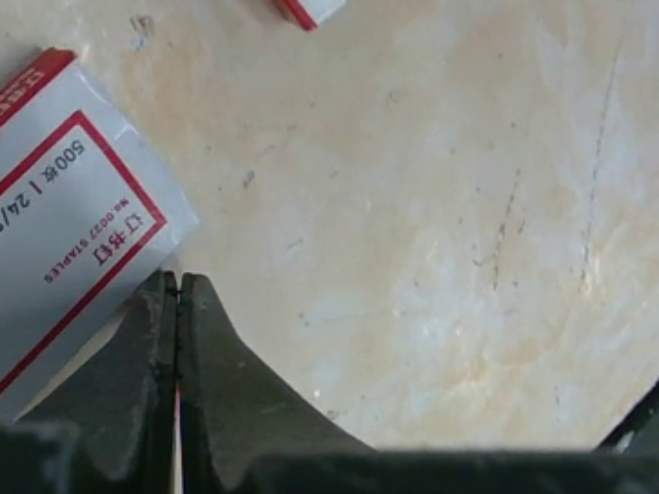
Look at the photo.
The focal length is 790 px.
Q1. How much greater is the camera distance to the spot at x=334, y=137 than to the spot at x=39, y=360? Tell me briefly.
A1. Looks like 4.9 centimetres.

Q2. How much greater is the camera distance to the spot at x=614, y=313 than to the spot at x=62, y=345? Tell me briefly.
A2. Looks like 13.8 centimetres.

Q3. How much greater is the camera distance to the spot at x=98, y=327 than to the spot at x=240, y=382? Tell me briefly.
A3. Looks like 3.6 centimetres.

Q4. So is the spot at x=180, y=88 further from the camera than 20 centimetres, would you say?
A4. No

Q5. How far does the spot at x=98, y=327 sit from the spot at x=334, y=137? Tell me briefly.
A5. That's roughly 6.9 centimetres.

